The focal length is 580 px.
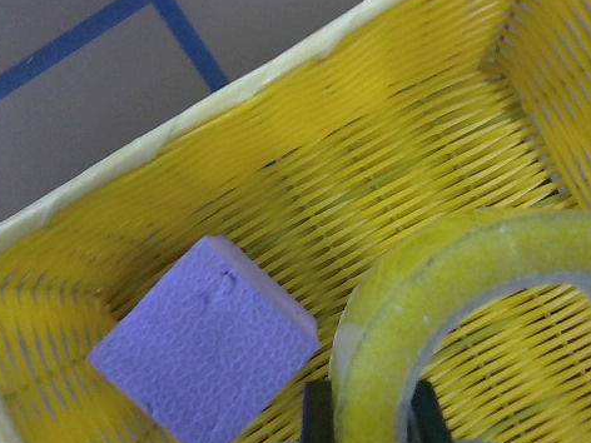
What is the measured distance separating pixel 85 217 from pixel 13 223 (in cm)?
2.5

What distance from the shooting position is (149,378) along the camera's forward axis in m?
0.213

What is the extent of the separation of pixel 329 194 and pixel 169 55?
0.101 metres

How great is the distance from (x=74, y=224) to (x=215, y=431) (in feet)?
0.306

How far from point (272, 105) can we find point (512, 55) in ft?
0.369

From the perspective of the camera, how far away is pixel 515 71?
0.255 m

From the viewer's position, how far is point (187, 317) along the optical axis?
0.211 m

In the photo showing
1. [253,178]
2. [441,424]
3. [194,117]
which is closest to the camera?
[441,424]

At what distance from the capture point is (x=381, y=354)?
5.34 inches

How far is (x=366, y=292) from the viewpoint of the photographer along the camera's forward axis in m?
0.155

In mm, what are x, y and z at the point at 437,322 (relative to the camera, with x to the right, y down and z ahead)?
(33, 24, 134)

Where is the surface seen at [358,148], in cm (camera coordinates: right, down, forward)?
(2.9, -3.4, 26.7)

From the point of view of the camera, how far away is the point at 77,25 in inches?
10.92

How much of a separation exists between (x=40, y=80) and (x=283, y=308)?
0.165m

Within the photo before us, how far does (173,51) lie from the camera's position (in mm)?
276

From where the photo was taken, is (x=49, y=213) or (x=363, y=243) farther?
(x=363, y=243)

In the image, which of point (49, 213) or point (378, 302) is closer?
point (378, 302)

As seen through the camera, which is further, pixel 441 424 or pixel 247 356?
pixel 247 356

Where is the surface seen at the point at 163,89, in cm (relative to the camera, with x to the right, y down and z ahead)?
(-6.3, -6.3, 27.7)

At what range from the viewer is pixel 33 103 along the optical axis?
0.280 m

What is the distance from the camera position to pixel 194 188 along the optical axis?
9.83 inches

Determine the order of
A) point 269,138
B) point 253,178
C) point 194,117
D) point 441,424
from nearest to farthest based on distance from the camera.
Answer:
point 441,424 < point 194,117 < point 269,138 < point 253,178
